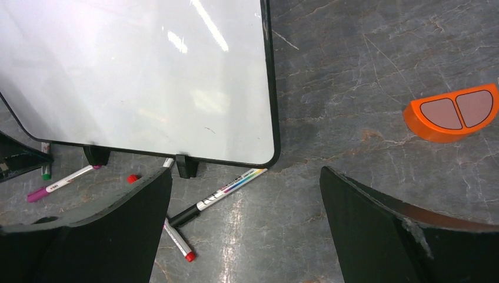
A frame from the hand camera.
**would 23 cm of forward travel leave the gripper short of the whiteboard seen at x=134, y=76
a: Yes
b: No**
b

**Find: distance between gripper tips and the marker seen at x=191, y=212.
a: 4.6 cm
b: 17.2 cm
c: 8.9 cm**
b

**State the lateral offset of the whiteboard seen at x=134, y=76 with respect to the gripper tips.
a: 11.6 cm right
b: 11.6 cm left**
b

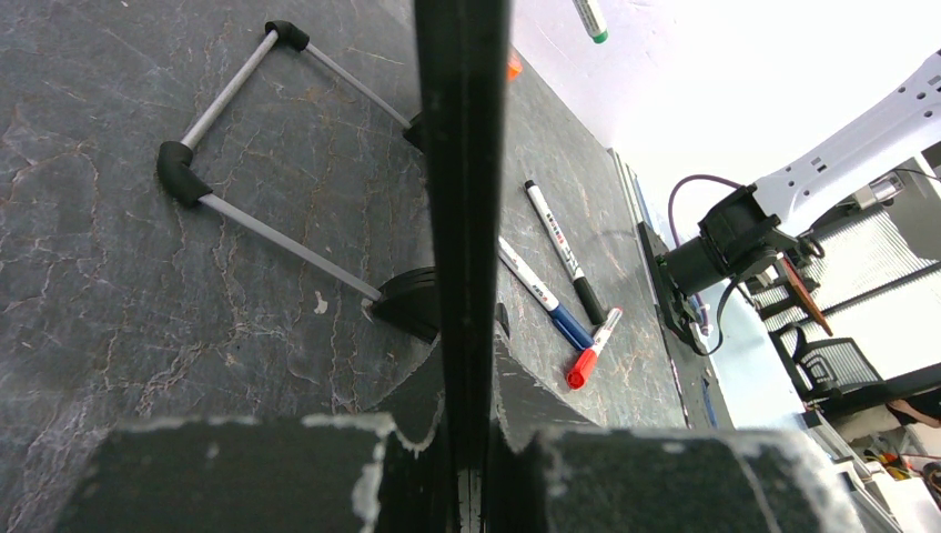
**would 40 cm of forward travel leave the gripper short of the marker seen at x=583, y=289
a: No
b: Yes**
a

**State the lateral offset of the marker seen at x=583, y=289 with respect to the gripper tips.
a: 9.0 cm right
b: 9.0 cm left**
a

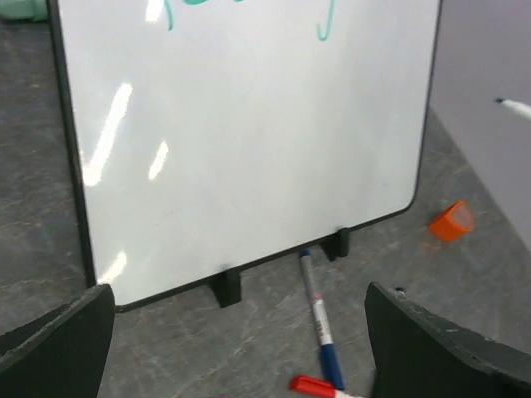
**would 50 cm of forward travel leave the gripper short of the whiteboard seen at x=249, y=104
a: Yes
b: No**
b

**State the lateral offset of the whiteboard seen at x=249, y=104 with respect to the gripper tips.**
0.6 cm right

